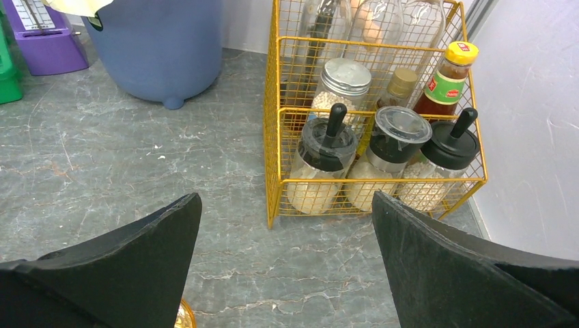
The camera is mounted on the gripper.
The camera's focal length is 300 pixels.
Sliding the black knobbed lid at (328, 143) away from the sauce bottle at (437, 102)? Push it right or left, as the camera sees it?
left
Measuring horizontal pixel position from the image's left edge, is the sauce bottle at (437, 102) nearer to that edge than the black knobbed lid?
no
